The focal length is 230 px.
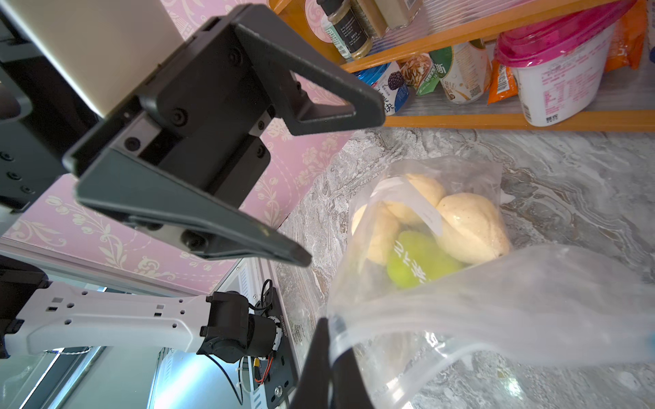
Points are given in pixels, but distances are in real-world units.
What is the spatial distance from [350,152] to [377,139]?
7.6 centimetres

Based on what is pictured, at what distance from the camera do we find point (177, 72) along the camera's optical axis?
3.83 inches

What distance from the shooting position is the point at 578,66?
0.725 ft

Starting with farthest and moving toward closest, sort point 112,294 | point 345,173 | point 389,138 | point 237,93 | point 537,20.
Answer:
point 345,173 > point 389,138 > point 112,294 > point 537,20 > point 237,93

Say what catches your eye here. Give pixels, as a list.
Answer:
- green pear [414, 261]

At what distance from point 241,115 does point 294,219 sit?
0.485 metres

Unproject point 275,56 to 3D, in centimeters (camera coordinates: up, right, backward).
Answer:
(6.4, -2.5, -10.9)

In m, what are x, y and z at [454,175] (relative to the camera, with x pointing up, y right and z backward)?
(0.037, 0.194, -0.352)

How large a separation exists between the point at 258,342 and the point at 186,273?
1.316 ft

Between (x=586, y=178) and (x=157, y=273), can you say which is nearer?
(x=586, y=178)

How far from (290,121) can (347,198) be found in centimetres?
36.3

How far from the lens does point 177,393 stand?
0.608 m

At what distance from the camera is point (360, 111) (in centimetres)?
10.9

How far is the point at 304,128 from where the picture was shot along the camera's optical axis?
0.481 ft

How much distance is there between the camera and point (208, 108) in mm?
110

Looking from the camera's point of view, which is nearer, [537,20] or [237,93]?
[237,93]

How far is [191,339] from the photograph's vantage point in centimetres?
33.2

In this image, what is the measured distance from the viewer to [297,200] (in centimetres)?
70.8
